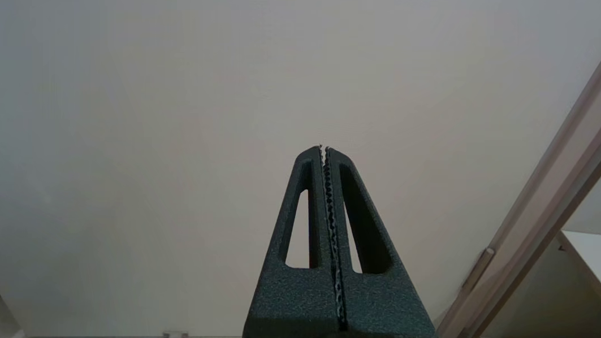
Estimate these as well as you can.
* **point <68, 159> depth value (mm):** 505
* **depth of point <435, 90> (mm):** 479
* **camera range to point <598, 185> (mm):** 551
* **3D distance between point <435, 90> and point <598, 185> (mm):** 304
